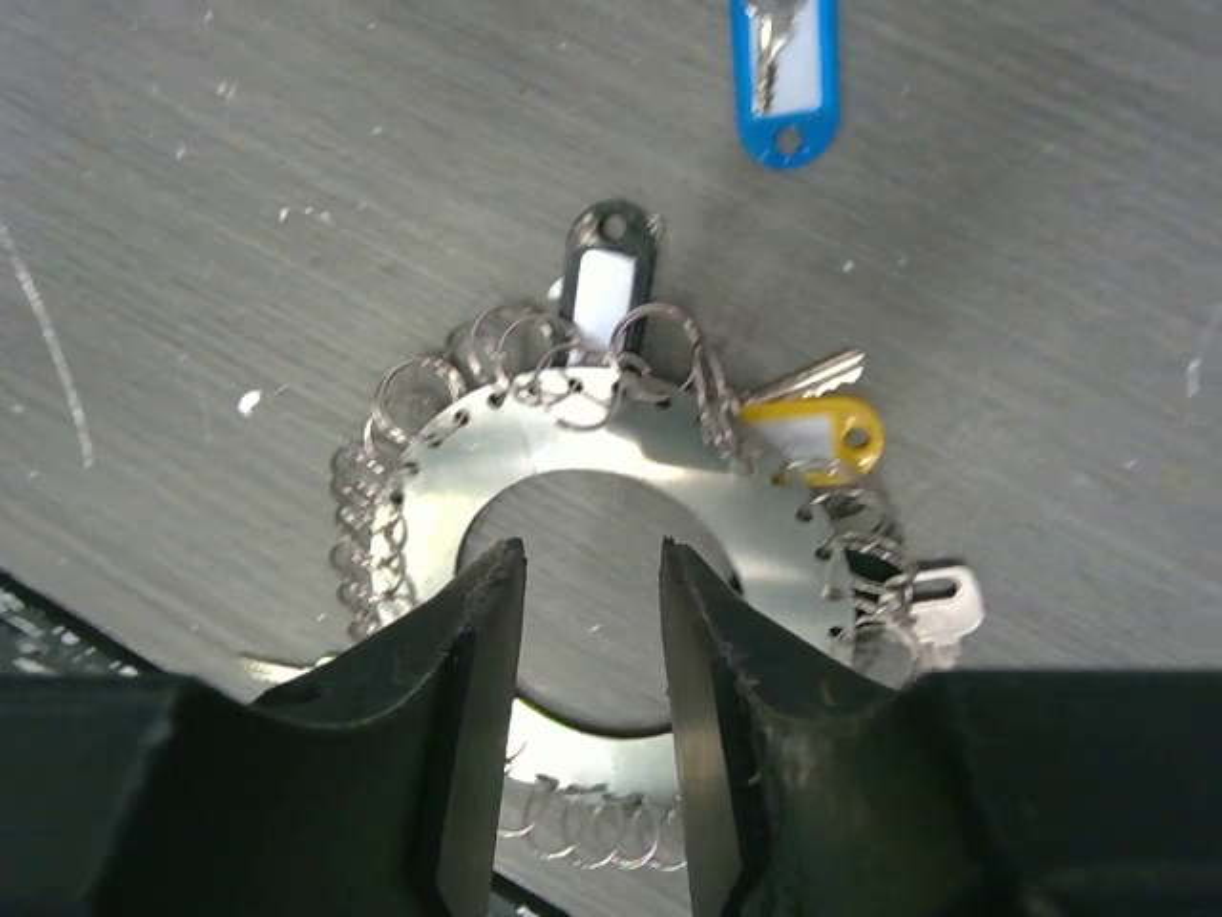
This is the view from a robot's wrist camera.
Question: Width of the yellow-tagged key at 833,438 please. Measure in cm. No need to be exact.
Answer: About 3 cm

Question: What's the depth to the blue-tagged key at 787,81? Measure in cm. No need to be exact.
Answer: About 16 cm

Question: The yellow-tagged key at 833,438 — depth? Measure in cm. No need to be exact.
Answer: About 18 cm

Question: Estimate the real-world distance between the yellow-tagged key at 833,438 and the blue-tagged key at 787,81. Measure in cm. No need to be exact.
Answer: About 8 cm

